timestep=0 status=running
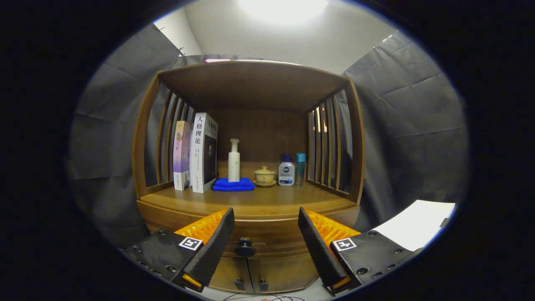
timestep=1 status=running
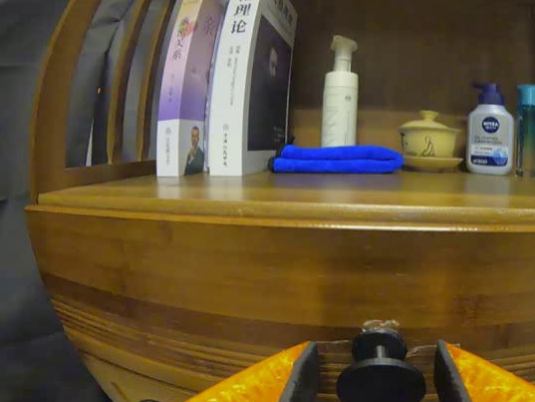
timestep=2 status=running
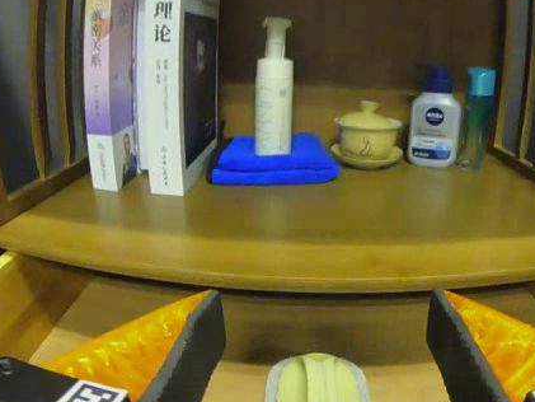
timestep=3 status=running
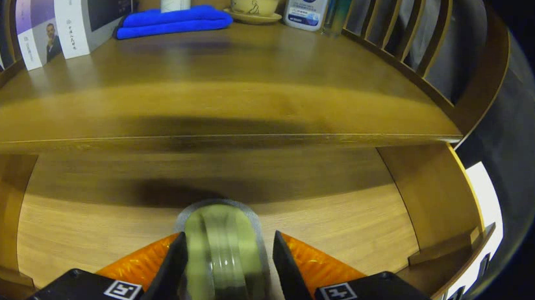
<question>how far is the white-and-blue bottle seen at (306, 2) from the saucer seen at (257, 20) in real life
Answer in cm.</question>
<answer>9.2</answer>
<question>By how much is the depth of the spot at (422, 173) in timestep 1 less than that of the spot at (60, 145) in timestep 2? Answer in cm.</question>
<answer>8.2</answer>
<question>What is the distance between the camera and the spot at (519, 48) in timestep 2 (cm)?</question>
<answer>44.9</answer>
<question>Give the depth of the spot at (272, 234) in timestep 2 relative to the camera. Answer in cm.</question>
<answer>32.9</answer>
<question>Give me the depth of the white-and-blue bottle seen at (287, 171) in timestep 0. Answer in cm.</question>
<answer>50.9</answer>
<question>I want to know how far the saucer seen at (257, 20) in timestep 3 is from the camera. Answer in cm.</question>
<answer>24.2</answer>
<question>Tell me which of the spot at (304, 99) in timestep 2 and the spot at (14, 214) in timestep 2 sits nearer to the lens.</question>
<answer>spot at (14, 214) in timestep 2</answer>
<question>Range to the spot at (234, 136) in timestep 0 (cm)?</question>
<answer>58.1</answer>
